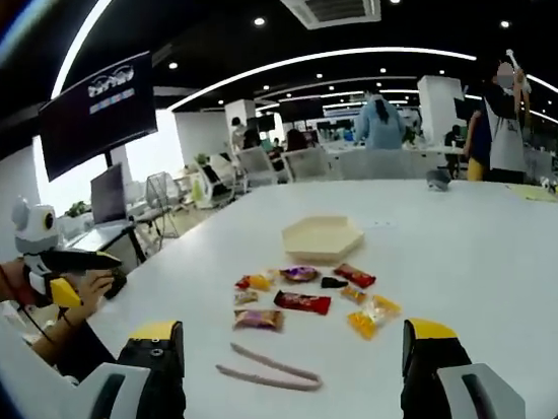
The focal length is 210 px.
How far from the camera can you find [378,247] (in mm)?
465

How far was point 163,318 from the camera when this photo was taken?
347 mm

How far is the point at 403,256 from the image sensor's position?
15.95 inches

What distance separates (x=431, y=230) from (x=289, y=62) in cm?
409.3

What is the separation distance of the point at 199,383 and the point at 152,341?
233mm

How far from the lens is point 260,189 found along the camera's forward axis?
4.221ft

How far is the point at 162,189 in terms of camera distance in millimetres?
2909

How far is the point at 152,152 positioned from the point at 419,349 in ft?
18.229

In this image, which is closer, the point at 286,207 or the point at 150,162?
the point at 286,207

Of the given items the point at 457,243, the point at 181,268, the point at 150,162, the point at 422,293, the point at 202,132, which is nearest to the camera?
the point at 422,293

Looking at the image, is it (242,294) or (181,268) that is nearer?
(242,294)

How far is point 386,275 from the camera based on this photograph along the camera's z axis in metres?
0.364

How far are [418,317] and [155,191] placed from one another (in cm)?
310.3

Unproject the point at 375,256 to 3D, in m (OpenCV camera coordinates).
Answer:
(0.214, 0.102, 0.432)

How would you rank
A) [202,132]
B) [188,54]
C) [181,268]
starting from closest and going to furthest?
1. [181,268]
2. [188,54]
3. [202,132]

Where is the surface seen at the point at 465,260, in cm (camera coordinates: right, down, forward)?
(40.1, 10.3, 32.4)

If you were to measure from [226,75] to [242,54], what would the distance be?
1011 millimetres

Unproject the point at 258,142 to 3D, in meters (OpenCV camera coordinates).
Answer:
(-0.245, -0.771, 2.384)

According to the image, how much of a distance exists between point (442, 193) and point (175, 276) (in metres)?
1.021

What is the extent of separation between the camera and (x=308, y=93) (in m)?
5.719

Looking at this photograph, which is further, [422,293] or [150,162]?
[150,162]

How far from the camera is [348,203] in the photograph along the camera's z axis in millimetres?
782

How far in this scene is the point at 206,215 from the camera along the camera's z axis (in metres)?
3.607
